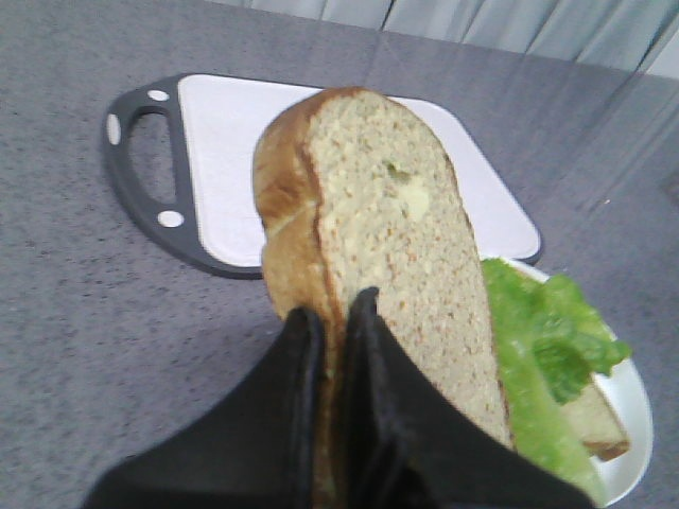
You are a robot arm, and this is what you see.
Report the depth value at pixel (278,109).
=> 19.1 in
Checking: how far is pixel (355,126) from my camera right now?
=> 5.4 in
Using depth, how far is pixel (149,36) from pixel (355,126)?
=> 18.1 in
